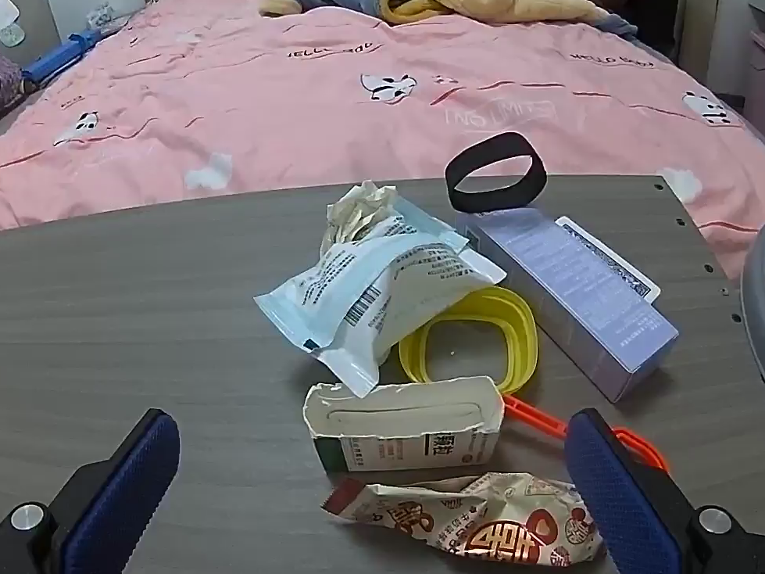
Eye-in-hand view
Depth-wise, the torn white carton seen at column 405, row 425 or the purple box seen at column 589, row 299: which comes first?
The torn white carton.

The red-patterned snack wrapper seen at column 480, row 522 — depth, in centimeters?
18.1 cm from the camera.

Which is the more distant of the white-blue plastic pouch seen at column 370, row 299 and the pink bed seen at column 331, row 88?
The pink bed lies farther out.

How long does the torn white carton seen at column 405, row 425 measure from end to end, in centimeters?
I'd put the torn white carton seen at column 405, row 425 at 8.1 cm.

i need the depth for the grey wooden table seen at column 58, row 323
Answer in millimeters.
That's 302 mm.

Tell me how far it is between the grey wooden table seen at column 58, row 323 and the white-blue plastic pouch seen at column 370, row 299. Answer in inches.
Somewhere around 9.7 in.

